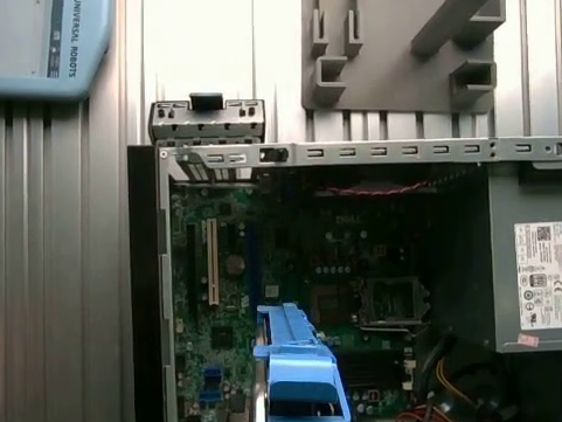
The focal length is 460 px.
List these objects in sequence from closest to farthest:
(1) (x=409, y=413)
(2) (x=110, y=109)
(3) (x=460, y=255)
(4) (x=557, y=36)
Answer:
(3) (x=460, y=255), (1) (x=409, y=413), (2) (x=110, y=109), (4) (x=557, y=36)

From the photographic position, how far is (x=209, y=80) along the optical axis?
496 mm

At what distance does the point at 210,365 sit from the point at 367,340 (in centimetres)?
16.0

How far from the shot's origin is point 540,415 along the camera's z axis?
438 millimetres

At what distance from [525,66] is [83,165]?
0.488 metres

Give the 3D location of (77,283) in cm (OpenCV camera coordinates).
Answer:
(-21.1, 7.5, 46.5)

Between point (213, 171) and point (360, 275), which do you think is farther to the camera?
point (360, 275)

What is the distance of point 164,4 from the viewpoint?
1.637ft

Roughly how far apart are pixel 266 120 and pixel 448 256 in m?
0.227

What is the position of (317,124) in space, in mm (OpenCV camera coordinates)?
(38, -91, 500)

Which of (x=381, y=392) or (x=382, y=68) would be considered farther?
(x=382, y=68)

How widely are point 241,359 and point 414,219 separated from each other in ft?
0.741

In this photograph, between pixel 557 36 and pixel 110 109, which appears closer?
pixel 110 109

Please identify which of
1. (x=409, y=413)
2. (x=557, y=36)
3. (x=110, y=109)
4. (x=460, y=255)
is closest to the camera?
(x=460, y=255)

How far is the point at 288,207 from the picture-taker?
472 mm

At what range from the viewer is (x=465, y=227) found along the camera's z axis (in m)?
0.382

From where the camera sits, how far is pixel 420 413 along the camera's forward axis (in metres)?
0.440

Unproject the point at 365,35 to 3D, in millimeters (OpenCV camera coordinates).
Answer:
(89, -186, 507)

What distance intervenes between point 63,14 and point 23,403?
39.7 centimetres

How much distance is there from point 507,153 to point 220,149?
0.659ft

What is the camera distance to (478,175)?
36.1 cm

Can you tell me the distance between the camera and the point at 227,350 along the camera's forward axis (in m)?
0.455

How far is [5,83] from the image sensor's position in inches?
17.46
